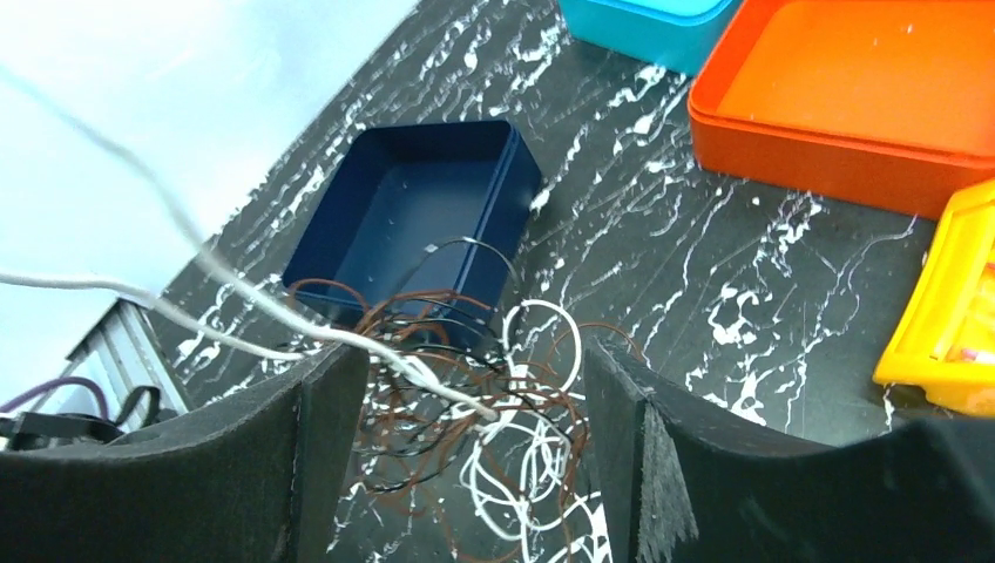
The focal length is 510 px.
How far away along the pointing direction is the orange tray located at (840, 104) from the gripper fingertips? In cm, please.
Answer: 24.8 cm
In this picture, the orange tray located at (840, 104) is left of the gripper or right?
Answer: right
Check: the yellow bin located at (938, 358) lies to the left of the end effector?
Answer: no
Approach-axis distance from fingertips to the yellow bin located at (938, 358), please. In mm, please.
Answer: 40 mm
